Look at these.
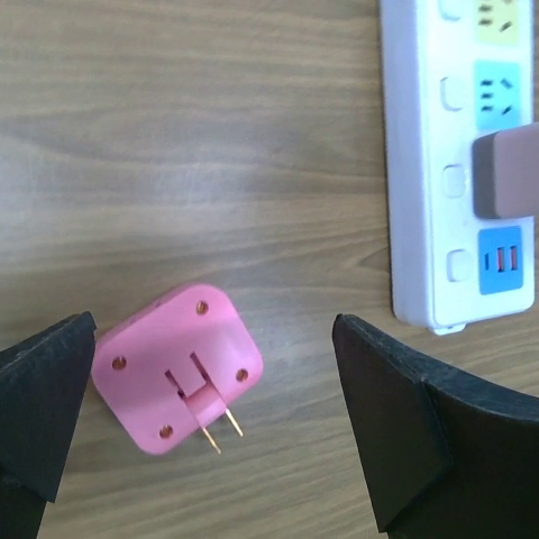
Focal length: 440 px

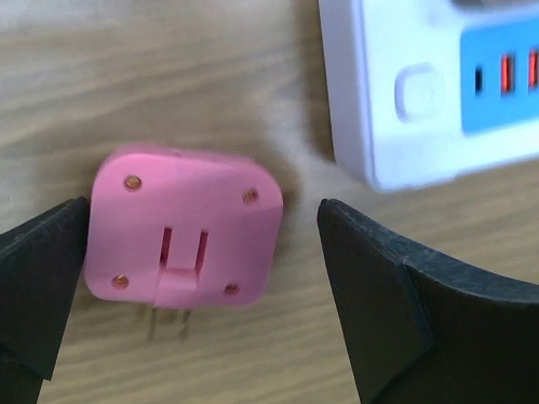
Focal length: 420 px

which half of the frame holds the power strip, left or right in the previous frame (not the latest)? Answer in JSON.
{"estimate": "right"}

